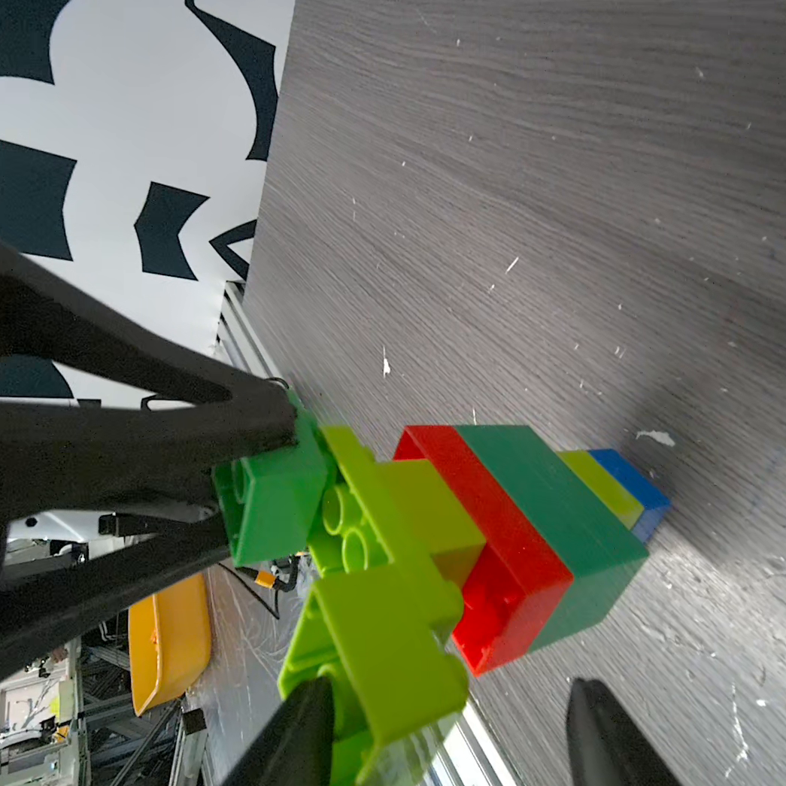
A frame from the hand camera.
Q1. In image coordinates where x increases rightward, what sign, negative or positive, does the horizontal displacement from the green toy block at (438, 518) to the green toy brick at (268, 487) have?
A1. Negative

Q2. Scanning the camera image from right to left, does the green toy brick at (268, 487) show up later than the gripper?
A2. Yes

